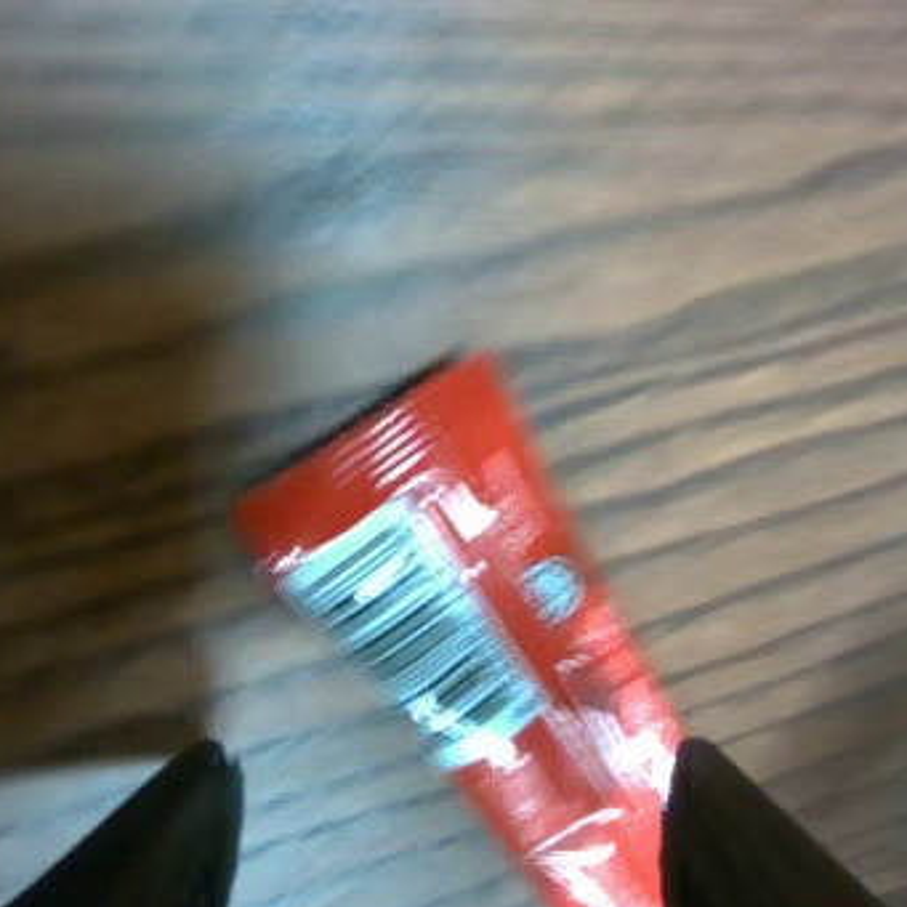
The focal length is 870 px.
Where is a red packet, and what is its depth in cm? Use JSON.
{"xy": [413, 541], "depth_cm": 10.4}
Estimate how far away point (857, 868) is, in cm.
14.7
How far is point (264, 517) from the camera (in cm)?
9.9
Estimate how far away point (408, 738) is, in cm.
11.2
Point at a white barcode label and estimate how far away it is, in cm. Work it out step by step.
Location: (376, 586)
Endpoints: (378, 680), (473, 591)
Apparent span = sqrt((473 - 378)^2 + (680 - 591)^2) = 130 px
True span ≈ 1.6 cm
Distance = focal length * true span / apparent span = 870 * 1.6 / 130 = 10.7 cm
